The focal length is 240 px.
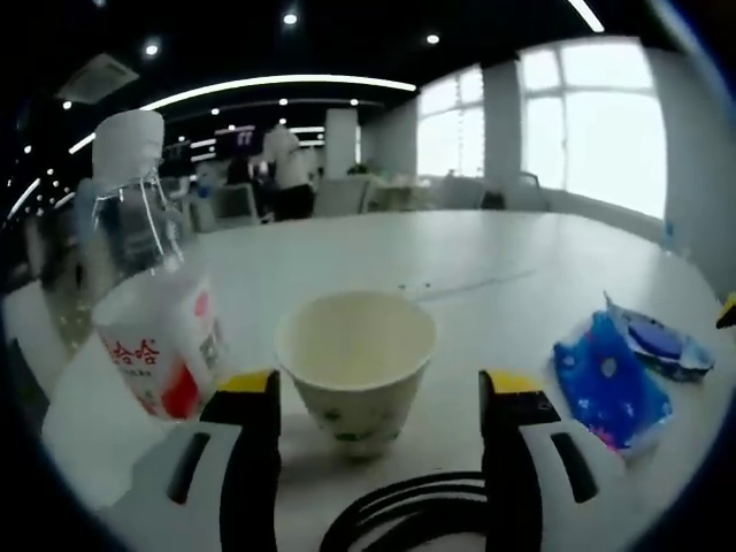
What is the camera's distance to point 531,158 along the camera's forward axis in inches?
82.42

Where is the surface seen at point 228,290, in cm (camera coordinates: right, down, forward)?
(-21.3, 2.9, 30.1)

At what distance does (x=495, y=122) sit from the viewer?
7.801 feet

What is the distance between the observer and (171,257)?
0.200 feet

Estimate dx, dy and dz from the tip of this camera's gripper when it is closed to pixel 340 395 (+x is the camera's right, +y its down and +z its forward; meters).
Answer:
(-0.010, -0.008, -0.051)

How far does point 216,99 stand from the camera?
3.095m

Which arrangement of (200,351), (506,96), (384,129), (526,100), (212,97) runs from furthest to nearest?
(384,129), (212,97), (506,96), (526,100), (200,351)

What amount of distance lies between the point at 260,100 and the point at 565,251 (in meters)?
5.283

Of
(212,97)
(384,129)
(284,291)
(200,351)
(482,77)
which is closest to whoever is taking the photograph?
(200,351)

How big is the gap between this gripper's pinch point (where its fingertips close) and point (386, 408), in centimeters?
4.1

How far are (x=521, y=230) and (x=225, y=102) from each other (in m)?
5.305

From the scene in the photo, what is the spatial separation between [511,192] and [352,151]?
4738 millimetres

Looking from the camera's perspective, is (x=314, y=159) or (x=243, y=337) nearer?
(x=243, y=337)

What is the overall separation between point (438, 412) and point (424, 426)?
0.015 metres

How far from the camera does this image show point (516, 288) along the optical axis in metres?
0.308

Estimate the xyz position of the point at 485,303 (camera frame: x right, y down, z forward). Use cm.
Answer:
(13.1, 4.0, 27.3)

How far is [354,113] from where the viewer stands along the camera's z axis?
15.990 ft

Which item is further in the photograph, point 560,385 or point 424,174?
point 424,174

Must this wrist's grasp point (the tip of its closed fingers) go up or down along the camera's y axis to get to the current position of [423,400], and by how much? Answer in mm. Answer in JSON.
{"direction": "down", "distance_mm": 40}

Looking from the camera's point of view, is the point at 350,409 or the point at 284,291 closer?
the point at 350,409

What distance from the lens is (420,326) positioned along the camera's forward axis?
107 mm

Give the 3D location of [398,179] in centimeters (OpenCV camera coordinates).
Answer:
(28.3, -121.6, 314.3)

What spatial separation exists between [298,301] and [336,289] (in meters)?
0.055

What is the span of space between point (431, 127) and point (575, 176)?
8.767 ft

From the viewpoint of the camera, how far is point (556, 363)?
0.513ft

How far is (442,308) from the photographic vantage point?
265 millimetres

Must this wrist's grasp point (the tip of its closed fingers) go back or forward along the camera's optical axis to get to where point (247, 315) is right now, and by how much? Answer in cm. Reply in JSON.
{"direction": "forward", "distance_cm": 12.0}
